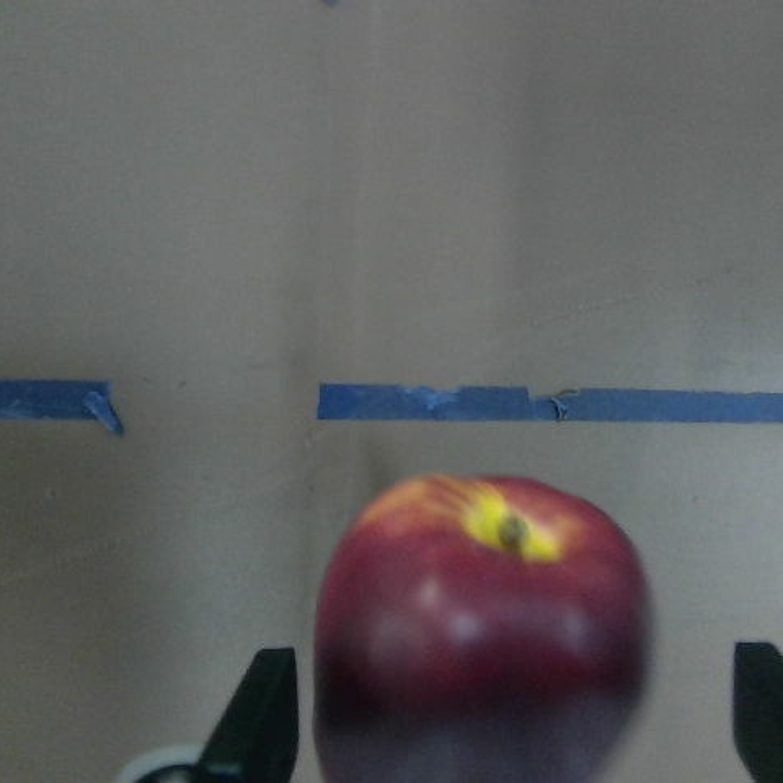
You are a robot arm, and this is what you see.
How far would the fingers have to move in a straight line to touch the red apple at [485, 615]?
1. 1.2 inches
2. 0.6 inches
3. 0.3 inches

1.

